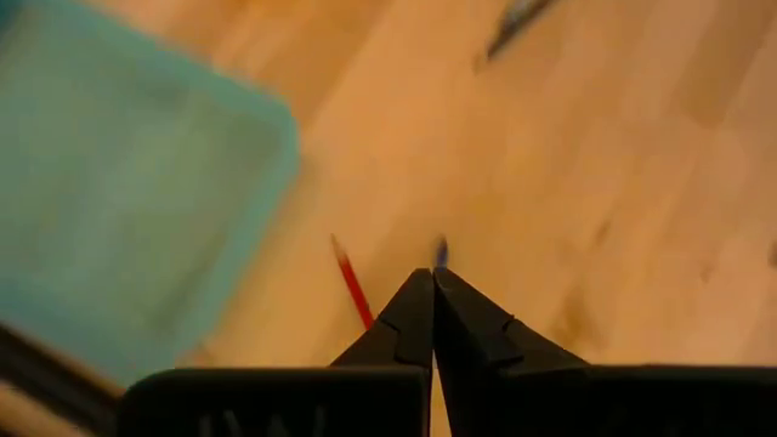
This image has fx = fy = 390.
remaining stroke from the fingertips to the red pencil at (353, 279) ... 6.4 inches
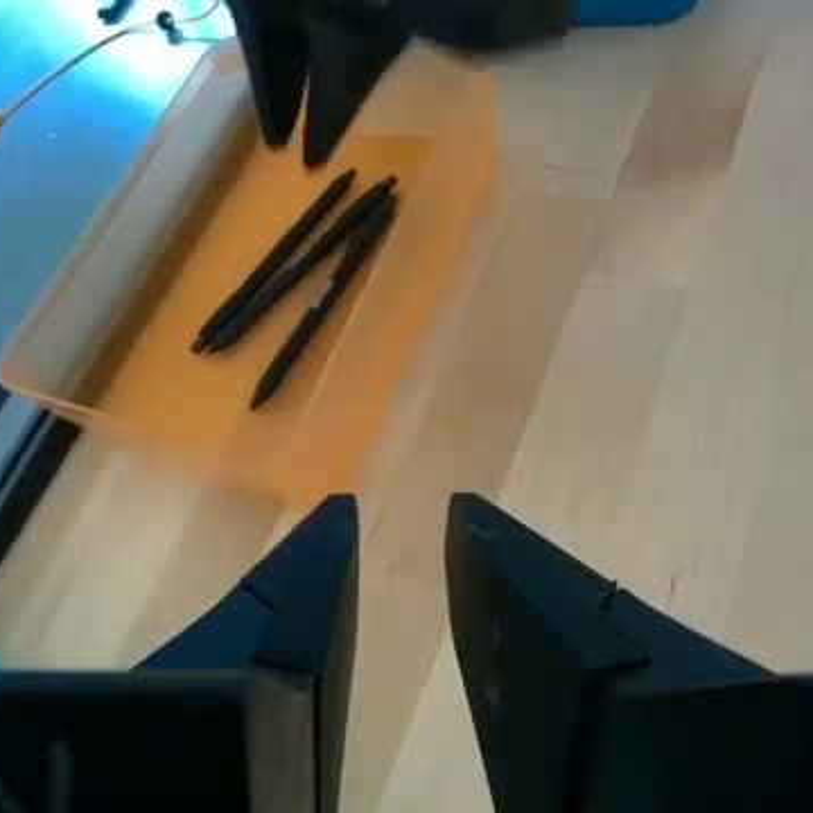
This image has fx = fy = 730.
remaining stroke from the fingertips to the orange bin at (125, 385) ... 12.0 inches
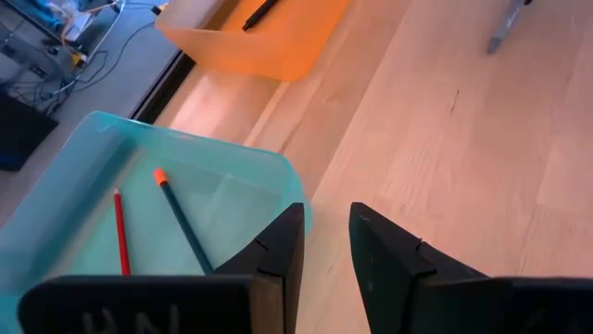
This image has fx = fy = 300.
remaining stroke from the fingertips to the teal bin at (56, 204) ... 6.8 inches
